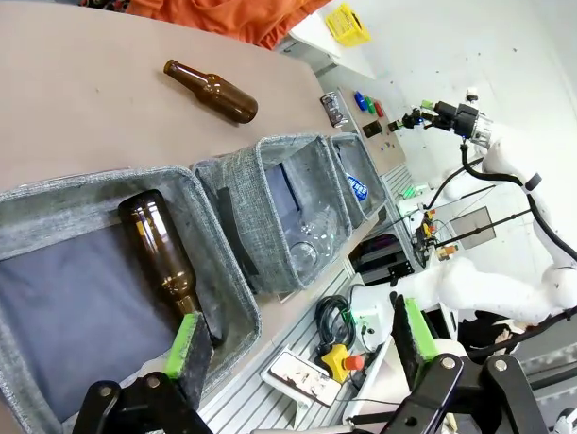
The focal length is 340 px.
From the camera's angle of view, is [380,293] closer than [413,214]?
Yes

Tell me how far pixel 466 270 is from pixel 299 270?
22.20 inches

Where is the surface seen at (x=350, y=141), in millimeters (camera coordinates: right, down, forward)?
(187, -226, 999)

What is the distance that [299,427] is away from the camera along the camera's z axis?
672 millimetres

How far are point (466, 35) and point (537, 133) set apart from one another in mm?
1143

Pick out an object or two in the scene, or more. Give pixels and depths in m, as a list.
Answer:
- black can (336, 111): 1.074 m

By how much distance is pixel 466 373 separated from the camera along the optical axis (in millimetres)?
88

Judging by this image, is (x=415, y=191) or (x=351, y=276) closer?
(x=351, y=276)

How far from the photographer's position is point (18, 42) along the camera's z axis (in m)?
0.295

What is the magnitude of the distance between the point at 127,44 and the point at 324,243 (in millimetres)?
455

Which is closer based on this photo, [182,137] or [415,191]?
[182,137]

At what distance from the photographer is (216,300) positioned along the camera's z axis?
1.363ft

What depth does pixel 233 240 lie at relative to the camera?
46.8 centimetres

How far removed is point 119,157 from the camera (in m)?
0.395

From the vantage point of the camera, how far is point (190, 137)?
1.698 feet

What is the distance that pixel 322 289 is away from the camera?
94.7cm

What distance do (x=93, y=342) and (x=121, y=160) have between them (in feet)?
0.742

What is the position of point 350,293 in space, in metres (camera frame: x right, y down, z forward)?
(0.196, 0.240, 1.046)
